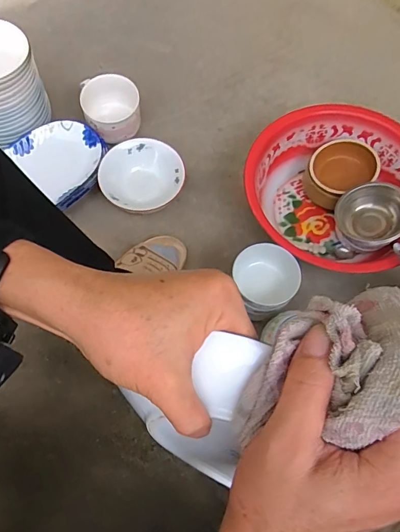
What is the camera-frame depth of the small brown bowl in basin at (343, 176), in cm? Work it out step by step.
Edges: (305, 195), (371, 148)
Actual span across the view ≈ 17.3 cm
Span in pixels = √((371 - 305)² + (195 - 148)²) = 81 px
Focal length ≈ 390 px
Distance = focal length · actual span / span in pixels = 390 · 17.3 / 81 = 83.3 cm
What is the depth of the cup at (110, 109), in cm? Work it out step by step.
Edges: (110, 73), (110, 144)
Actual span across the view ≈ 16.0 cm
Span in pixels = 144 - 73 = 71 px
Distance = focal length · actual span / span in pixels = 390 · 16.0 / 71 = 87.9 cm
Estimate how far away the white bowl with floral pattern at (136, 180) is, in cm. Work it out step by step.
Edges: (97, 175), (185, 175)
Actual span across the view ≈ 19.1 cm
Span in pixels = 185 - 97 = 88 px
Distance = focal length · actual span / span in pixels = 390 · 19.1 / 88 = 84.6 cm
